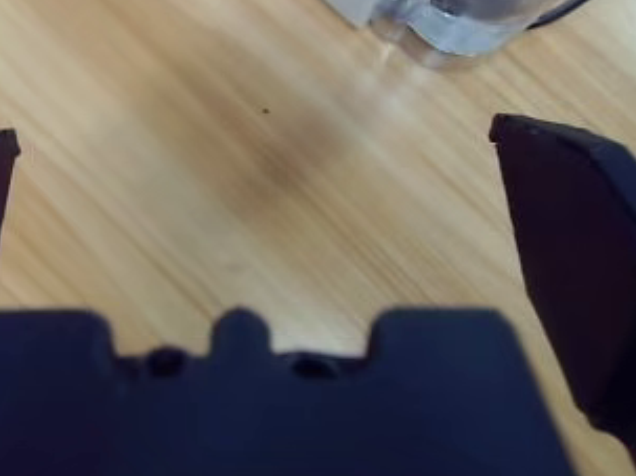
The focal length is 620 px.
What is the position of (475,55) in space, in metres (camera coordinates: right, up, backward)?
(0.087, 0.102, -0.350)

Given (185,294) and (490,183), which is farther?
(490,183)

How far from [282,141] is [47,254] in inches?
5.70

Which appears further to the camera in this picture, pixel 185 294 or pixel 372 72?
pixel 372 72

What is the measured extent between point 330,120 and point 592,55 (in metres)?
0.162

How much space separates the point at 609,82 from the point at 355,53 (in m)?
0.149

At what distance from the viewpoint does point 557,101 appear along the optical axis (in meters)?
0.376

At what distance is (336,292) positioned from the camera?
34.9cm

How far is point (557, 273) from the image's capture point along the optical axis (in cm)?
10.4

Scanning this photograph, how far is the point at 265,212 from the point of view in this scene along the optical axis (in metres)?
0.347

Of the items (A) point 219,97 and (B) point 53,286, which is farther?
(A) point 219,97

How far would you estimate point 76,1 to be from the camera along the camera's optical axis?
343 mm

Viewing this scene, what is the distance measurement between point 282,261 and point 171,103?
0.360ft

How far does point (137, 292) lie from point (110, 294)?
0.015 metres

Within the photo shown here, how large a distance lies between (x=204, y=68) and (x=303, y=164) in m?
0.081

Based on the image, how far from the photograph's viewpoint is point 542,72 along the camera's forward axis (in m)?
0.377

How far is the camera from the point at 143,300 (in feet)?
1.095

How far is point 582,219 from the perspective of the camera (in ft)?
0.318

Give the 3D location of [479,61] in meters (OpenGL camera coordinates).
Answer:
(0.092, 0.102, -0.363)

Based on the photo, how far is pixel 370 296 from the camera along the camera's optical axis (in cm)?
35.1

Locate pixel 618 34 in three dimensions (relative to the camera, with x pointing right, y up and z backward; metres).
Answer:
(0.178, 0.122, -0.385)
